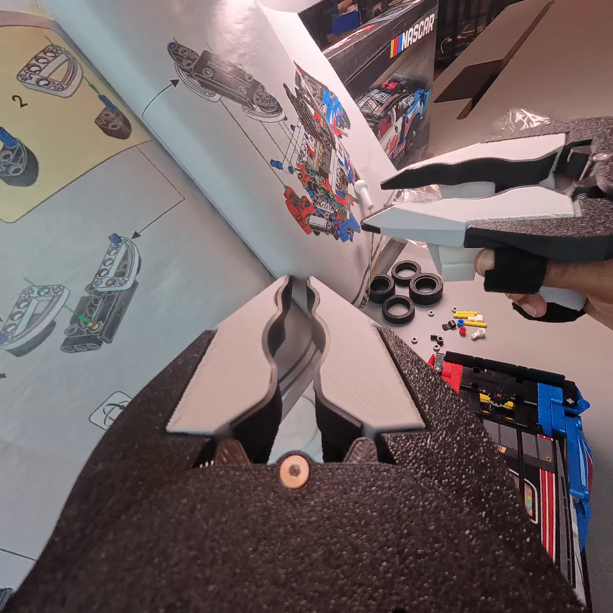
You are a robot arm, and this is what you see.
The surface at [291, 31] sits 22cm from the camera.
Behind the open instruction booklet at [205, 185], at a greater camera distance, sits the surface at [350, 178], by 7cm.
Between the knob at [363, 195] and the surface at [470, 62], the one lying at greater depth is the surface at [470, 62].
